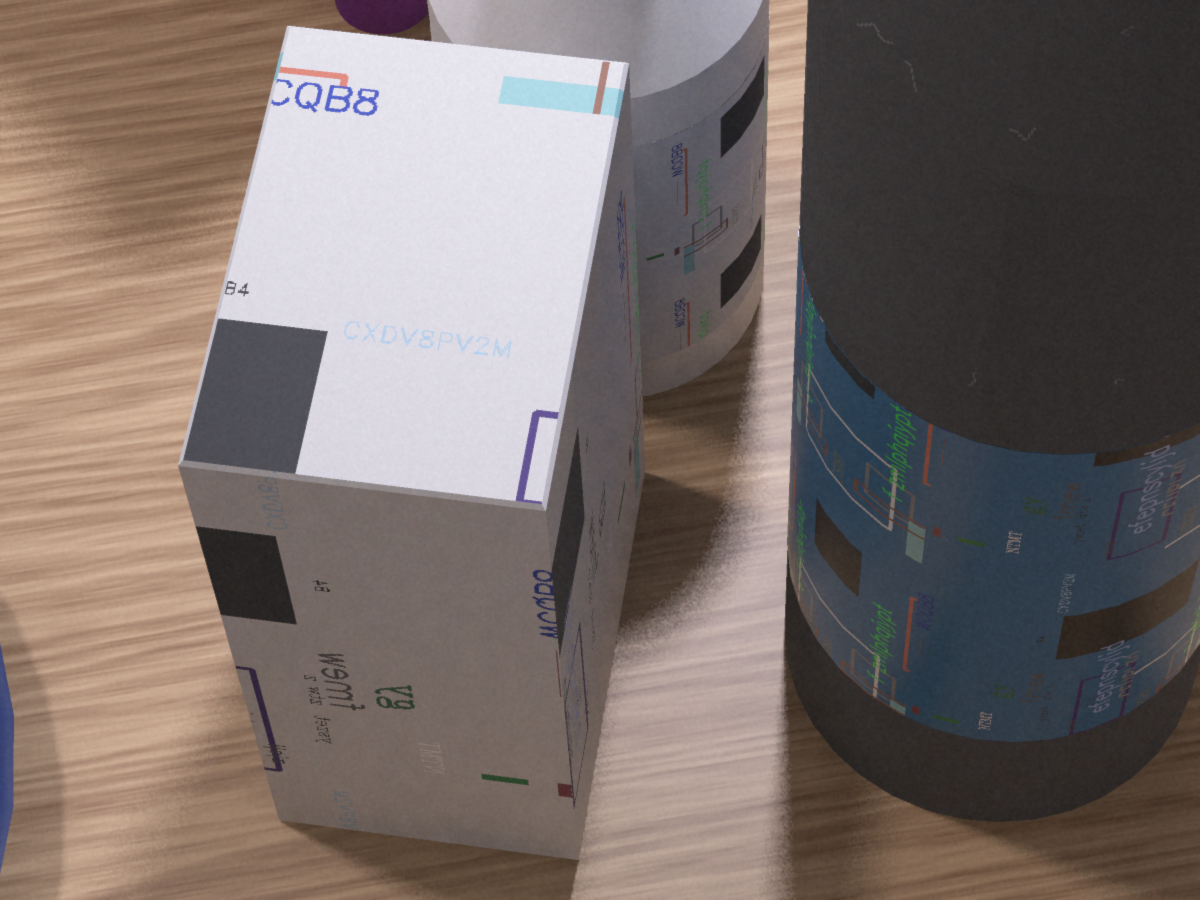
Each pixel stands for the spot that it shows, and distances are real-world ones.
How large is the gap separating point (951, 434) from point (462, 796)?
15.7 centimetres

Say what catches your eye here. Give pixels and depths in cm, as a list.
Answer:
- box (427,435): 57.5 cm

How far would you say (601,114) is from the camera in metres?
0.606

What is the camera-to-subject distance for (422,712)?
647 mm

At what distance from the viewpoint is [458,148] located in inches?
23.77

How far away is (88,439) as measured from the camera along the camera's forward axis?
0.753m

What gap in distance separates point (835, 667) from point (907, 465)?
100 mm

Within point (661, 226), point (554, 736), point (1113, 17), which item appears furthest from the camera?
point (661, 226)

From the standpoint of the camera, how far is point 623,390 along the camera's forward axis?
675 mm

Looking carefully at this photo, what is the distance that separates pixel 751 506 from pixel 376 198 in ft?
0.553

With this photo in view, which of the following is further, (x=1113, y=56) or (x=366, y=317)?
(x=366, y=317)

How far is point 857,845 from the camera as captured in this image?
700 millimetres

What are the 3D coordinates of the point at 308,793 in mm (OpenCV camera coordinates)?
(-59, 70, 691)

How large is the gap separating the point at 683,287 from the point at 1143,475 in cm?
16.7

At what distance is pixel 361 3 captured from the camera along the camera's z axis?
31.35 inches

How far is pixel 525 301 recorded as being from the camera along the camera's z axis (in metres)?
0.587

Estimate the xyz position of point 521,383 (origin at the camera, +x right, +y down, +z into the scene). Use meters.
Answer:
(-0.013, -0.011, 0.579)

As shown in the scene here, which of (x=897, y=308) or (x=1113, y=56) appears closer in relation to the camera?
(x=1113, y=56)
